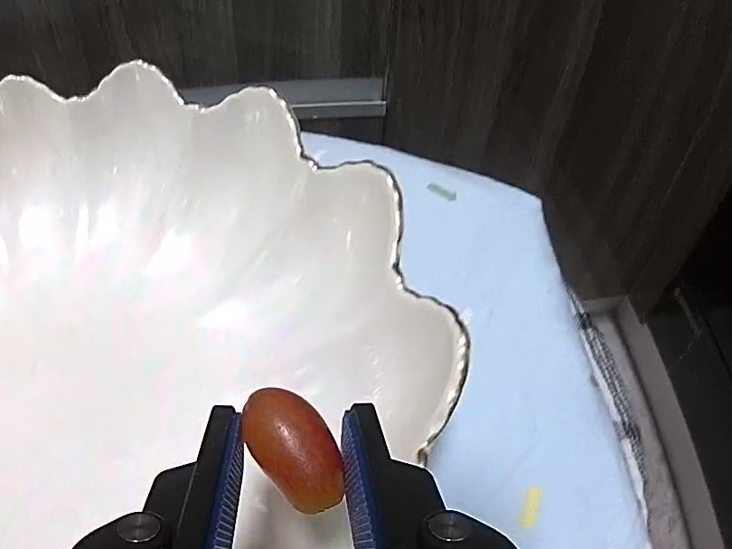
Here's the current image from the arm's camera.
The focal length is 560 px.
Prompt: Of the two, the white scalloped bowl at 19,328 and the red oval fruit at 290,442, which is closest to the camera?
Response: red oval fruit

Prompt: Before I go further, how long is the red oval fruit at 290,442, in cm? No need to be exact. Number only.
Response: 3

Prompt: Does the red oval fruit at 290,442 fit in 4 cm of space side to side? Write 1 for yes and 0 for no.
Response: 1

